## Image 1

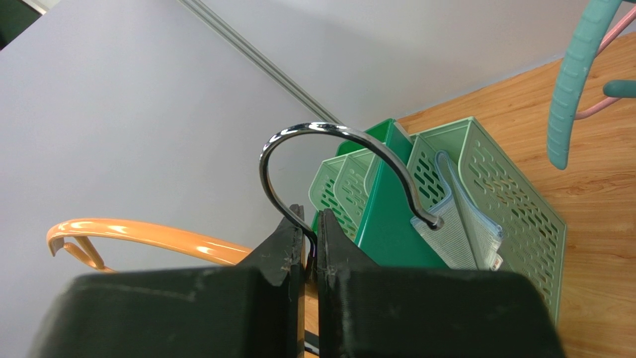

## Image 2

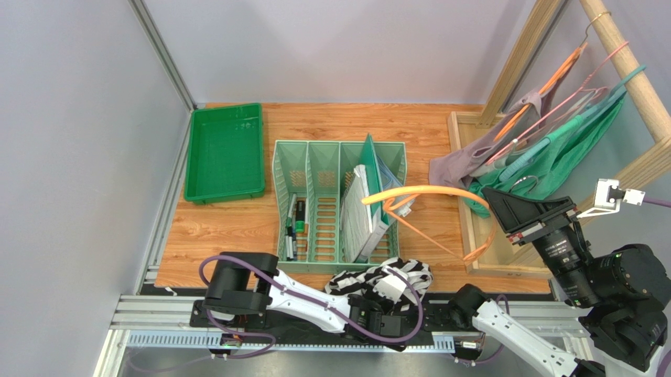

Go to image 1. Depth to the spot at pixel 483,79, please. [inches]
Close to 32.2 inches.
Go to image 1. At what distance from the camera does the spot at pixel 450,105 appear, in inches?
Depth: 35.1 inches.
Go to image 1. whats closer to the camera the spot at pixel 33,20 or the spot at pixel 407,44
Pretty sure it's the spot at pixel 407,44.
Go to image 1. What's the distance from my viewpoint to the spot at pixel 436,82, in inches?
I'd estimate 35.0 inches.
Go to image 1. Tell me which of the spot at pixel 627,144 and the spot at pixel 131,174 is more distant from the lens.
The spot at pixel 131,174, it's more distant.
